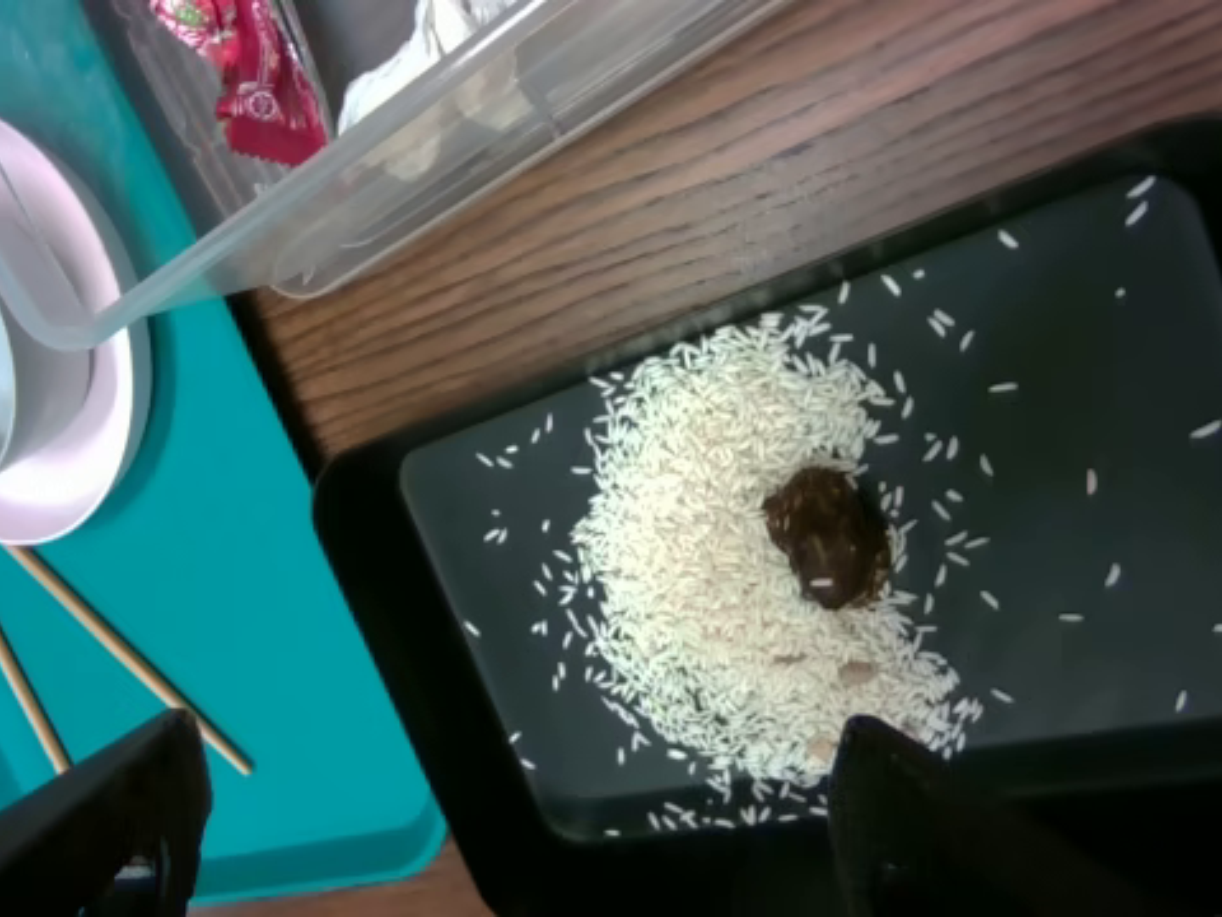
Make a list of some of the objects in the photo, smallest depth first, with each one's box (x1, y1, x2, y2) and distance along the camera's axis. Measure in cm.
red candy wrapper: [150, 0, 328, 166], 24.3 cm
white rice pile: [573, 316, 975, 785], 27.1 cm

